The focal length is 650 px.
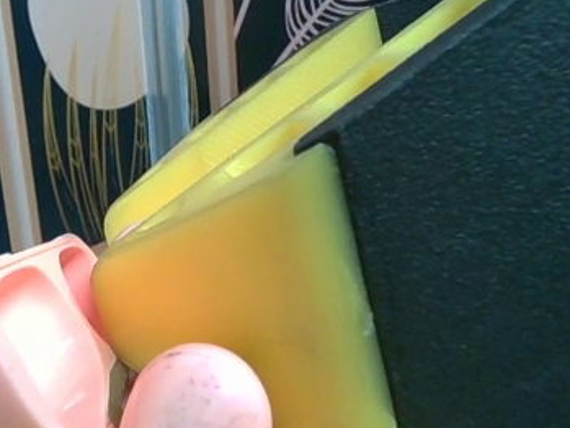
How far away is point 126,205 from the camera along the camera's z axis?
0.109 meters

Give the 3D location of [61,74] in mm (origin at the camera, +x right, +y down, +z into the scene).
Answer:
(-253, -159, 706)

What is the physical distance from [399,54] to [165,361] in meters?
0.043

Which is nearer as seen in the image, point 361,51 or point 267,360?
point 267,360

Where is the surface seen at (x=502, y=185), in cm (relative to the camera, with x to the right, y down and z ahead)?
(1.9, -0.3, 6.2)

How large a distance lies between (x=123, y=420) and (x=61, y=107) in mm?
708

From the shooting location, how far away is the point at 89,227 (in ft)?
2.533

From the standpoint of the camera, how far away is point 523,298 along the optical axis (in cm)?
6.4

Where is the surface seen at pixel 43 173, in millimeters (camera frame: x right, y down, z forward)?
(-270, -45, 695)

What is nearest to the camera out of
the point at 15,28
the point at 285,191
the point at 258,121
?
the point at 285,191

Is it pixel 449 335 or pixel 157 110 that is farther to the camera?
pixel 157 110

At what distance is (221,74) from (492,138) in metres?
0.793

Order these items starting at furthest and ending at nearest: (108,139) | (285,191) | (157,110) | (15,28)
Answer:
(157,110) > (108,139) > (15,28) > (285,191)

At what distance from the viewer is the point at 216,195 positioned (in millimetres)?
69

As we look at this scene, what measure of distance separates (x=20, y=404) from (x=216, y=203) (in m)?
0.027

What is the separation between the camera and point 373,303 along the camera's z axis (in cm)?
6.2

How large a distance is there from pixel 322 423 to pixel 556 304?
0.025 metres

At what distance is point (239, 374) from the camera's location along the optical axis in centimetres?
6.3

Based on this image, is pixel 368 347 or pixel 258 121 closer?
pixel 368 347

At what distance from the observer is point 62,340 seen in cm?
6.8

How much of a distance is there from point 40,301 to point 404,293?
3.9 cm

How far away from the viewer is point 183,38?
0.833 m

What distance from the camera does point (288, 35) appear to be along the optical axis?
0.774 m
